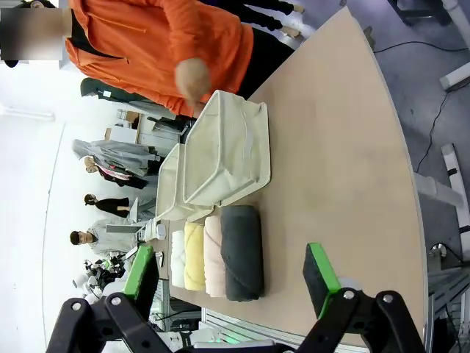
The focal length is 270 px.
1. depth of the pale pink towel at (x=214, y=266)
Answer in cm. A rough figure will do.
Estimated at 66 cm.
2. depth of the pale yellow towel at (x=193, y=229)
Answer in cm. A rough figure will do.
Estimated at 83 cm.
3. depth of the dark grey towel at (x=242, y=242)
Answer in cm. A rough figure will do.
Estimated at 55 cm.
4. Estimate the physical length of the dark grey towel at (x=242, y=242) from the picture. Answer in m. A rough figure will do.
0.20 m.
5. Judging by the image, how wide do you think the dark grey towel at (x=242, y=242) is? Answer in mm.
Around 91 mm across.
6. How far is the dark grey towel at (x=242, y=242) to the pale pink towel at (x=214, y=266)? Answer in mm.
Best guess: 154 mm.
